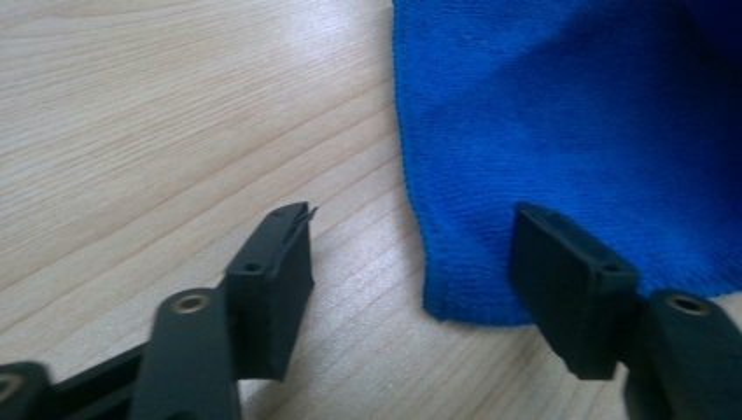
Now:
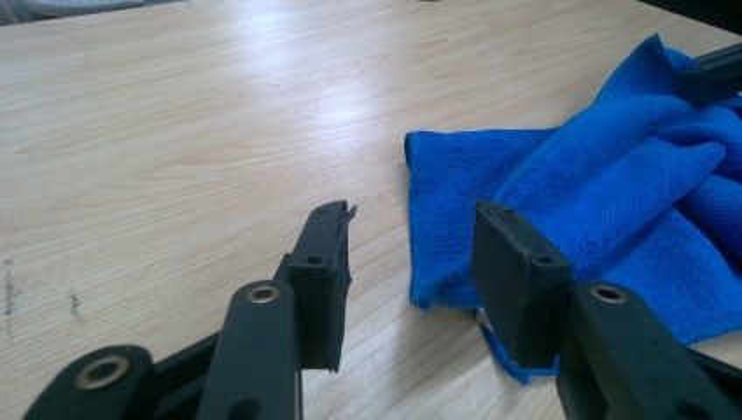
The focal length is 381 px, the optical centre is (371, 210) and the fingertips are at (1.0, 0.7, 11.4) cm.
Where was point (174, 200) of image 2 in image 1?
[42, 66]
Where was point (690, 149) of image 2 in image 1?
out of view
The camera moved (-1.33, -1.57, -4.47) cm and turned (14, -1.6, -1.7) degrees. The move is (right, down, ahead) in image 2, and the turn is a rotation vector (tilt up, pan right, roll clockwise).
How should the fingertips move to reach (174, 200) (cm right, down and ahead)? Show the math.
In image 1: (42, 66)
Lens distortion: small
Corrected for the turn = (42, 66) rotated by (-14, 1.6, 1.7) degrees = (82, 159)
Parallax in x = 82 - 174 = -92 px
Pixels from centre = 82 - 371 = -289 px
Depth = (focal length * move right - pixels from centre * move ahead) / parallax = (381 * (-1.33) - (-289) * (-4.47)) / (-92) = (-506.73 - 1291.83) / (-92) = -1798.56 / (-92) = 19.5 cm
Right of the camera = (x - centre x) * depth / focal length = (174 - 371) * 19.5 / 381 = -10.1 cm
Down from the camera = (y - centre y) * depth / focal length = (200 - 210) * 19.5 / 381 = -0.5 cm
From the fingertips = (right, down, depth) - fingertips = (-10.1, -0.5, 19.5) - (1.0, 0.7, 11.4) = (-11.1, -1.2, 8.1) cm
Between the fingers? no
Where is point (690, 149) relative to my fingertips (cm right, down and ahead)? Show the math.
In image 1: out of view, so can't triangulate
Estimated depth ≈ 19.7 cm
Right of the camera ≈ 16.7 cm
Down from the camera ≈ -3.2 cm
From the fingertips = (right, down, depth) - fingertips = (16.7, -3.2, 19.7) - (1.0, 0.7, 11.4) = (15.7, -3.9, 8.3) cm
Between the fingers? no
